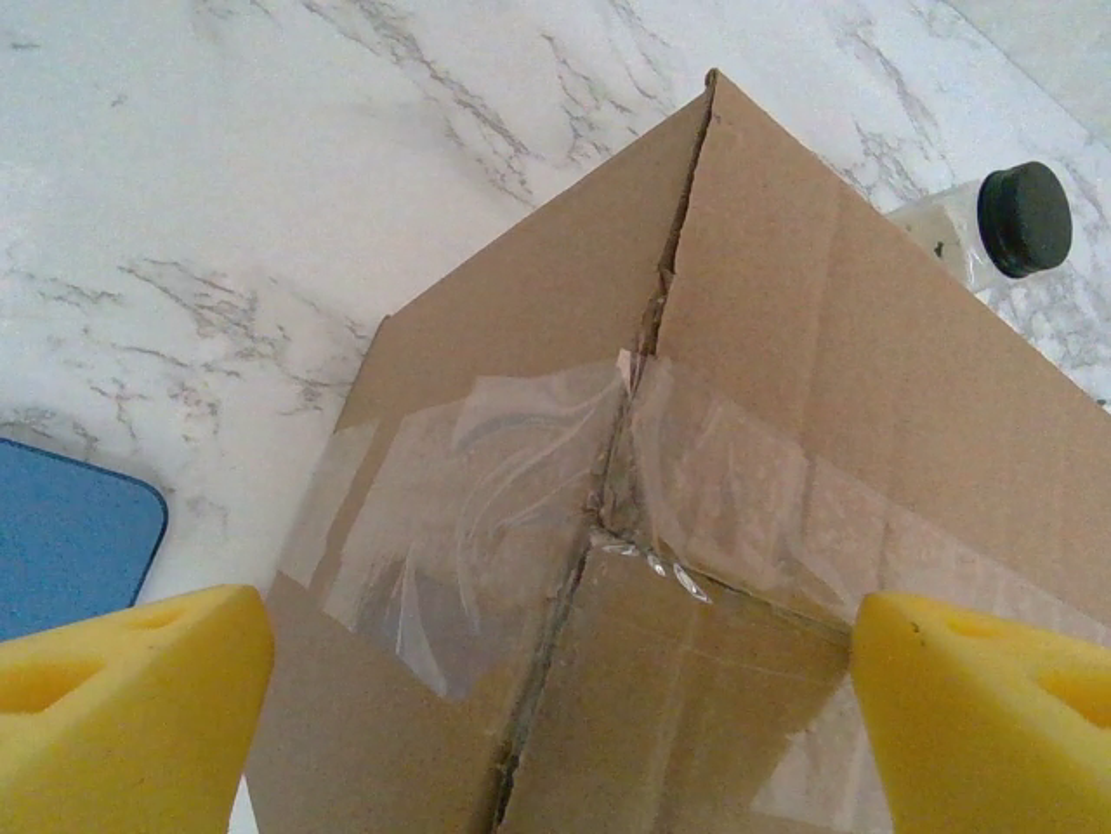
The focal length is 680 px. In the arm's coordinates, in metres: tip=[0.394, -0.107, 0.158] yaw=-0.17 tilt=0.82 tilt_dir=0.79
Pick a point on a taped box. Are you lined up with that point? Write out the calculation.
Taped box: at (700, 412)
Going straight down, the gripper lands at: (559, 626)
Gap right in the picture ≈ 0.009 m
Gap up in the picture ≈ 0.028 m
Picture right, in the arm's axes = (cos(yaw), sin(yaw)) = (cos(-0.17), sin(-0.17)) = (0.986, -0.169)
Picture up, in the arm's axes = (-sin(yaw), cos(yaw)) = (0.169, 0.986)
Move = gap right * picture right + gap up * picture up = 0.009 * (0.986, -0.169) + 0.028 * (0.169, 0.986) = (0.014, 0.026) m
Target = tip + move = (0.394, -0.107) + (0.014, 0.026) = (0.408, -0.081) m
Distance to move = sqrt(0.014^2 + 0.026^2) = 0.030 m
Lined up (within 0.02 m)? 0.030 >= 0.02, so no
